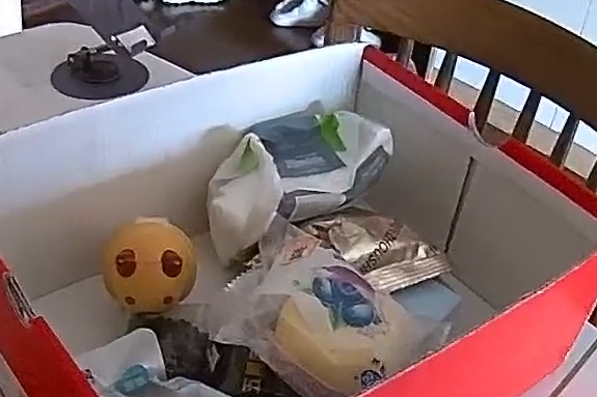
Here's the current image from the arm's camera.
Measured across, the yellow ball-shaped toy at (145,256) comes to 0.047 m.
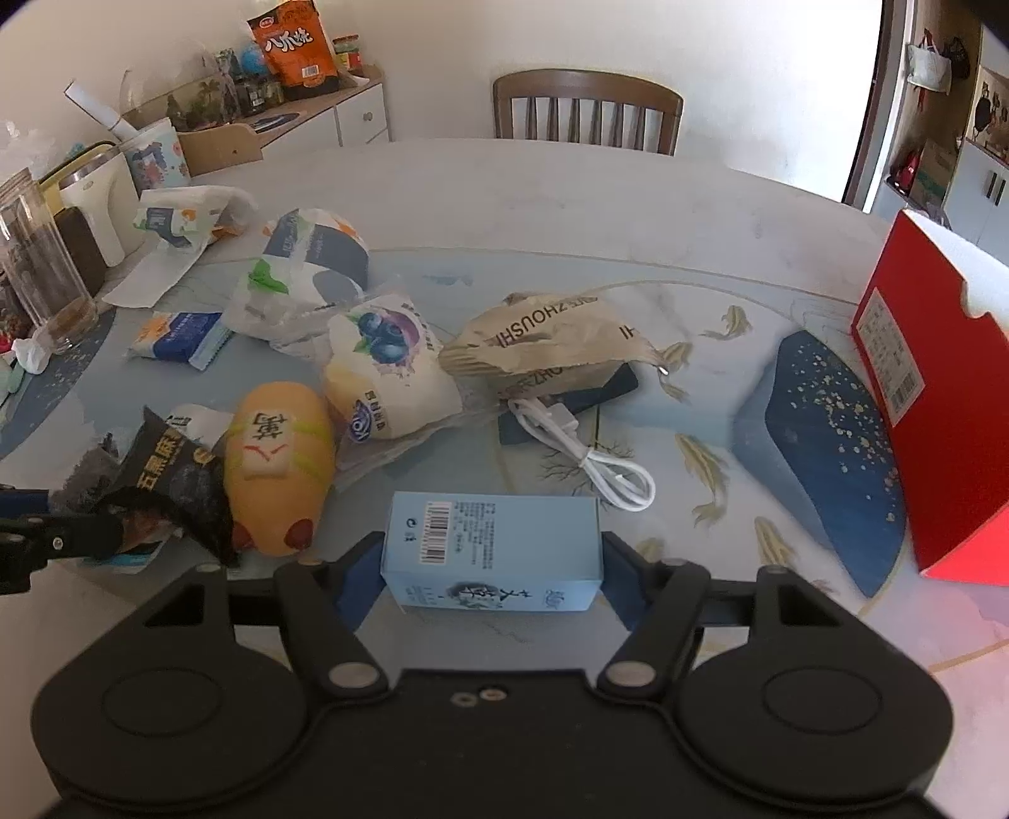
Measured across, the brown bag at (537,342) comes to 0.043 m.
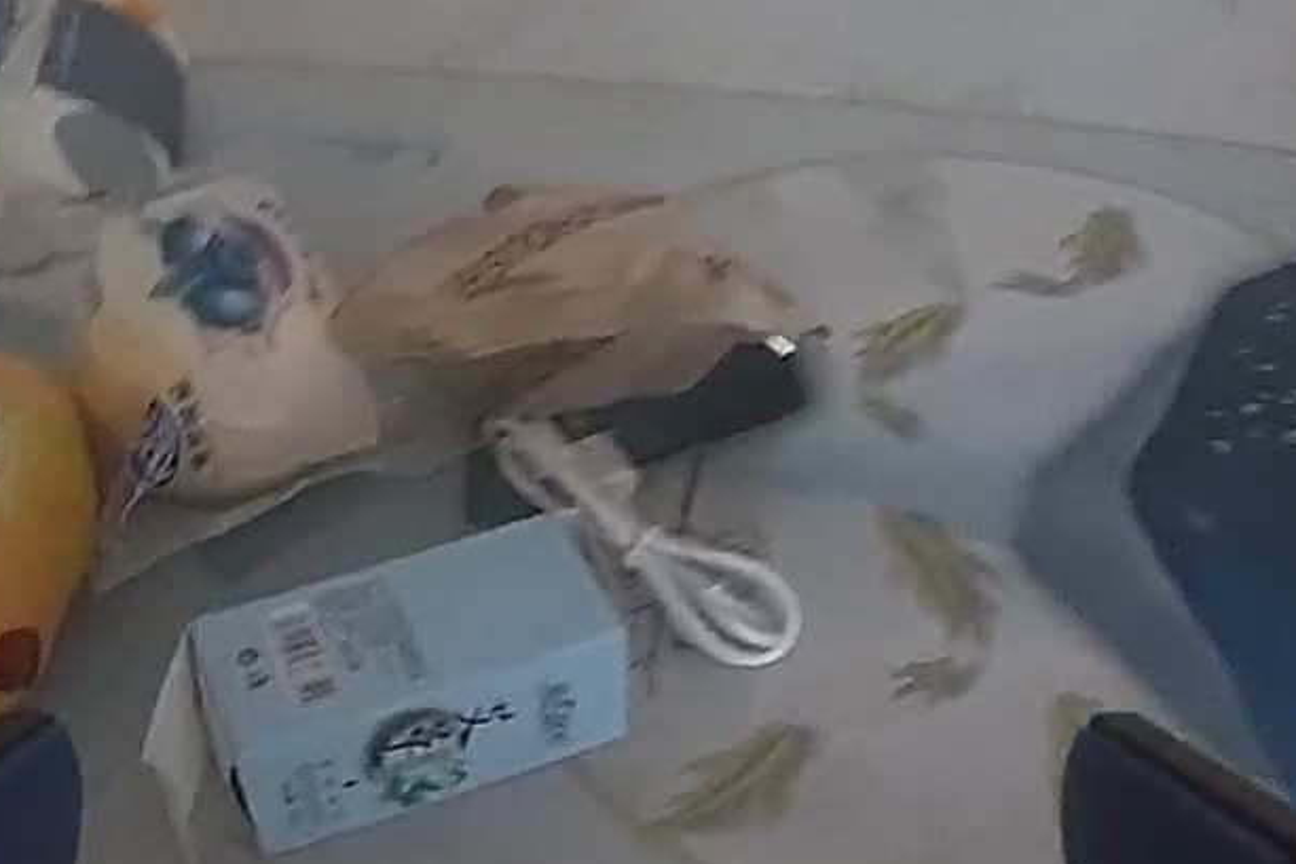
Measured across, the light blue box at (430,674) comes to 0.042 m.
